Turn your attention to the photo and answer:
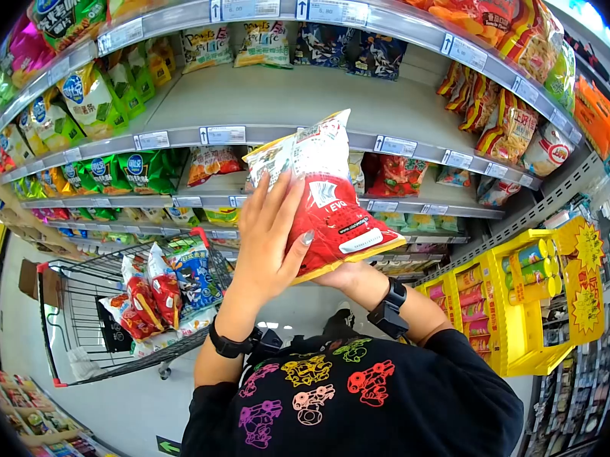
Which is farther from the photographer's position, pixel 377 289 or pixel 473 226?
pixel 473 226

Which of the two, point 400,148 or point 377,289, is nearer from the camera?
point 377,289

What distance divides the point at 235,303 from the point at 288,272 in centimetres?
7.8

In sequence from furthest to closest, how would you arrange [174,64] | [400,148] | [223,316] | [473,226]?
[473,226], [174,64], [400,148], [223,316]

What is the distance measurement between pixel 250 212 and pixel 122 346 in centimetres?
89.1

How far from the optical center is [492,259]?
2.053 ft

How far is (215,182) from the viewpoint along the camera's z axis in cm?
64.3

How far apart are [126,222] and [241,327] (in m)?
0.872

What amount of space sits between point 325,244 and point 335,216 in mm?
35

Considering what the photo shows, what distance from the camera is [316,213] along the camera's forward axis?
0.820 feet

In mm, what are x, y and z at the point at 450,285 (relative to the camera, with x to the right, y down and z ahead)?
(619, 245, 844)

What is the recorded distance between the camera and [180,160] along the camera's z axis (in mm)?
674

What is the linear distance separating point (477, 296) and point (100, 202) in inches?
57.44

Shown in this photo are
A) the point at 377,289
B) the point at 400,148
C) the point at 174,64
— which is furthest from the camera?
the point at 174,64

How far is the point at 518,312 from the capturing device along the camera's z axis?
1.965 ft

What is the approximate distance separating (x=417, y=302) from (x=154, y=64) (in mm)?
842

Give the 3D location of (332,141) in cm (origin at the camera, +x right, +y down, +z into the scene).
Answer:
(3.4, -11.1, 28.6)

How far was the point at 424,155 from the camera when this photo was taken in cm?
45.2

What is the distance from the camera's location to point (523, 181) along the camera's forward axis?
1.594ft

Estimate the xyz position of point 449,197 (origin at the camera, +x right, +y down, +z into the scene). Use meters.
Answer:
(0.497, -0.109, 0.697)

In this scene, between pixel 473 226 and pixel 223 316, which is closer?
pixel 223 316

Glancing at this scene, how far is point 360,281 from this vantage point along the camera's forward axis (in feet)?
1.092

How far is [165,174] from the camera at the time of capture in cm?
56.4
